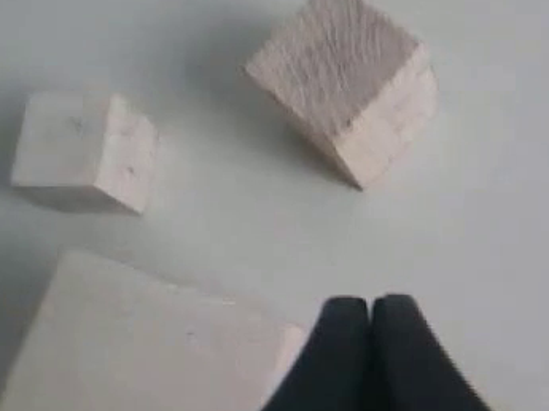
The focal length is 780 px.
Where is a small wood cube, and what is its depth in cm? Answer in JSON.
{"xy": [347, 72], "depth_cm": 28.8}
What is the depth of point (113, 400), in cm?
23.3
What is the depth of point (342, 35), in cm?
29.5
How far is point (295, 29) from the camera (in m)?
0.302
